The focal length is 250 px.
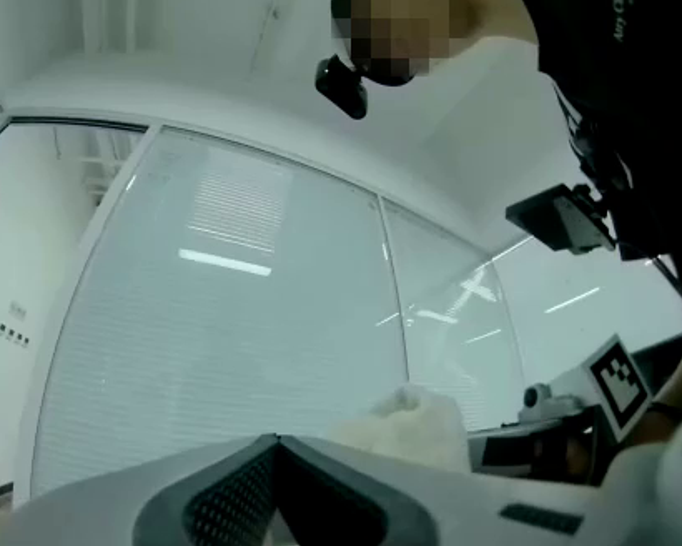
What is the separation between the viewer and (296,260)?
983mm

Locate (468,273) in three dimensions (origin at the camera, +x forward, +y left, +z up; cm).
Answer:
(174.5, -88.1, 1.1)

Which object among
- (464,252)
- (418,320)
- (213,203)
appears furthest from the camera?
(464,252)

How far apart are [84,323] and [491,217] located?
2714mm

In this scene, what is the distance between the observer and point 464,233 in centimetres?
197.2

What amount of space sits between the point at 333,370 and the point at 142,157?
1.171 meters

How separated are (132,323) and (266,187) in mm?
814

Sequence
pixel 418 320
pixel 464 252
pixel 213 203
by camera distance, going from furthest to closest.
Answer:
pixel 464 252 > pixel 418 320 > pixel 213 203

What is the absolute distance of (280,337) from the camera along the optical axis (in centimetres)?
78.8

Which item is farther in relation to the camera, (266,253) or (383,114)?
(383,114)

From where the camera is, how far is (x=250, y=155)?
1.160m

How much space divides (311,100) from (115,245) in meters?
1.519

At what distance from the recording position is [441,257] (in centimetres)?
163.2

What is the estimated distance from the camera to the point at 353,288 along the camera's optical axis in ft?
3.520

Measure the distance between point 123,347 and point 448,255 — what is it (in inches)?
70.52

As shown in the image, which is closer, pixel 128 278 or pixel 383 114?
pixel 128 278

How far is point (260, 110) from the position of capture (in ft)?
4.543

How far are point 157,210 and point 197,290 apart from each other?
1.197ft

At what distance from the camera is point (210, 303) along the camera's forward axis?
0.711m

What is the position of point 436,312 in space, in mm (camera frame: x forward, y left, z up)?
(1326, -506, -194)

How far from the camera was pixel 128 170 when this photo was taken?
76.0 centimetres

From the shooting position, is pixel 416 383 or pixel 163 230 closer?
pixel 163 230

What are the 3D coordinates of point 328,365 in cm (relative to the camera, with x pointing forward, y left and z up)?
(83.8, 3.5, -31.9)
